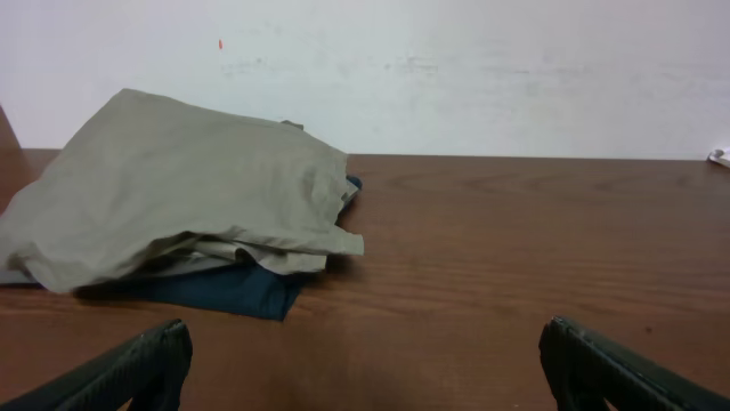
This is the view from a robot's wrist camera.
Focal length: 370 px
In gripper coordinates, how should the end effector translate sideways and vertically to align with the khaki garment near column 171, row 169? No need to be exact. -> left 18 centimeters and down 5 centimeters
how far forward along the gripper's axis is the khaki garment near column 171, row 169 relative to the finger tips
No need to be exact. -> around 26 centimeters
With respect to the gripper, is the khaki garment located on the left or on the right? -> left
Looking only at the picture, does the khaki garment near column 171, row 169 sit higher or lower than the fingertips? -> higher
